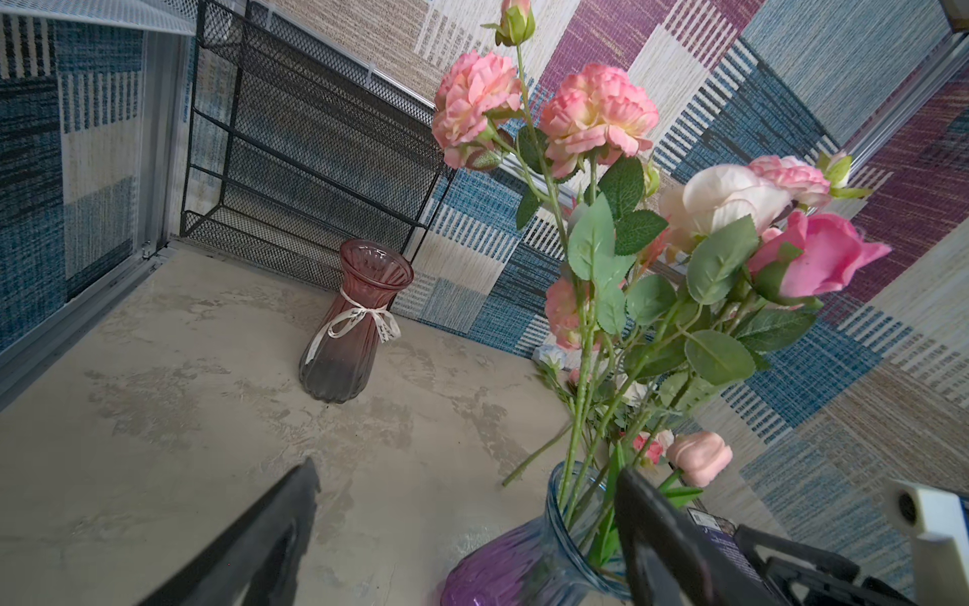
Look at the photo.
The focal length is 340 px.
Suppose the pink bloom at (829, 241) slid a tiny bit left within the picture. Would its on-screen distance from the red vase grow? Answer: no
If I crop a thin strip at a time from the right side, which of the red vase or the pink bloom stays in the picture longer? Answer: the red vase
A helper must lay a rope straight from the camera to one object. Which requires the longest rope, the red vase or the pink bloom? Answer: the red vase
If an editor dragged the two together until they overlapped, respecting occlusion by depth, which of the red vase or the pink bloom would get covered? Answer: the red vase
